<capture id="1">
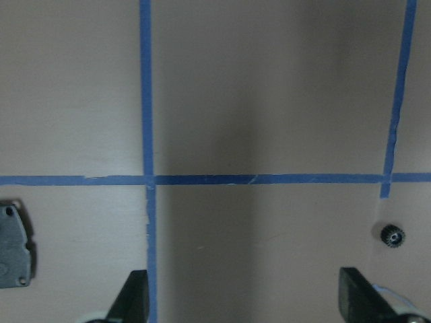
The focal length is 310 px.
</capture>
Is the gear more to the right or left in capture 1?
Right.

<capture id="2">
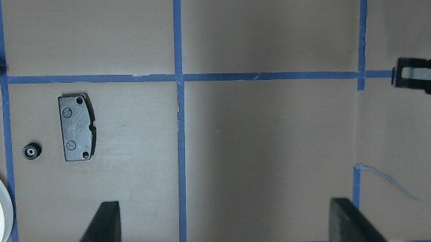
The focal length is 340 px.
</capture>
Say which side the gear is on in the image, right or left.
Left.

